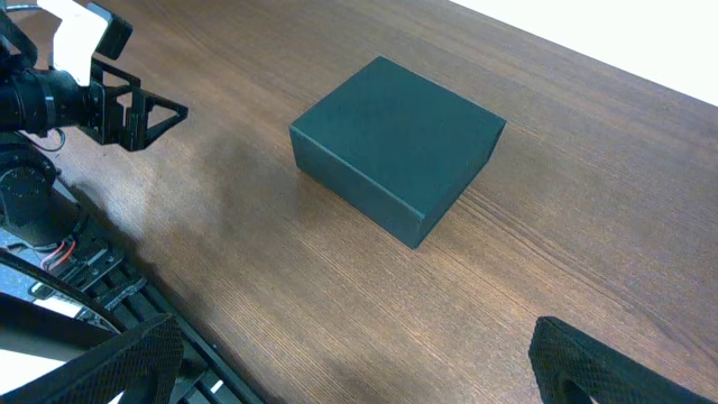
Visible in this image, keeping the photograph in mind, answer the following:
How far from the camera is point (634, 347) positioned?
0.39 meters

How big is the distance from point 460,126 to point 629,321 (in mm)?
291

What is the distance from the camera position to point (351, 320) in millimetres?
406

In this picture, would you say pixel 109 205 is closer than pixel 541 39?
Yes

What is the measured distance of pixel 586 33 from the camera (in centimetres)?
63.4

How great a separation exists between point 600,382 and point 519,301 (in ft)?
1.26

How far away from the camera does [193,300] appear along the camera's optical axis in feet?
1.39

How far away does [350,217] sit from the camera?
0.48 metres

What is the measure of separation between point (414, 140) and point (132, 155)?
41.6 centimetres

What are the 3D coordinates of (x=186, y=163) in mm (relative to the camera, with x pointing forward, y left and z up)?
(530, 247, 54)

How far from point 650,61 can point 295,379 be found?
72.7 cm

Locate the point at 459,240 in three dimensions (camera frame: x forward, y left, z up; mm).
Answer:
(457, -130, -50)

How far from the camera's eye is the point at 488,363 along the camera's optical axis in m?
0.38

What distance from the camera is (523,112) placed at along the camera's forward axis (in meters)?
0.57

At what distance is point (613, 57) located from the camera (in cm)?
63.1

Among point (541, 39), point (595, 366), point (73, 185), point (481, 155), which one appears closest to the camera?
point (595, 366)

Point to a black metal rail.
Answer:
(67, 281)

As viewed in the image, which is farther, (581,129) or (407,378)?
(581,129)
